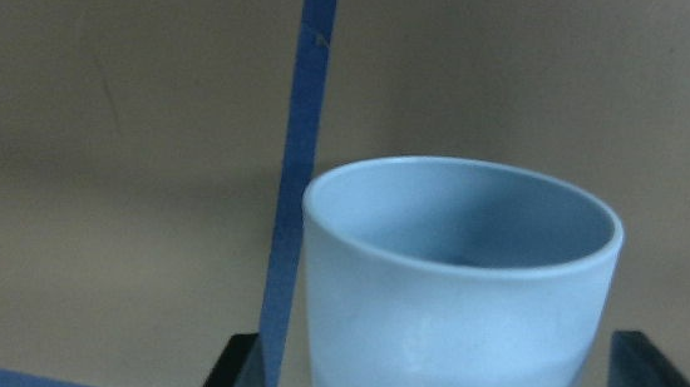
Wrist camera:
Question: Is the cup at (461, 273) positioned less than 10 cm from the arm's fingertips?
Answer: Yes

